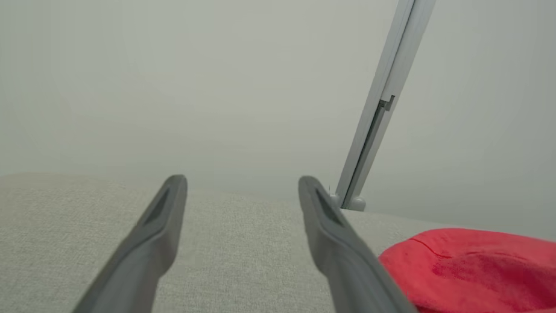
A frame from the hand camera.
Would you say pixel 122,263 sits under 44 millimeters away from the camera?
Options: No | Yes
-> No
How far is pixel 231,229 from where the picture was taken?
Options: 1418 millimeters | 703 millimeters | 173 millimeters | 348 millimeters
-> 348 millimeters
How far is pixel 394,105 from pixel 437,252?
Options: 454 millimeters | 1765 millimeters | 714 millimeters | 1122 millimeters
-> 454 millimeters
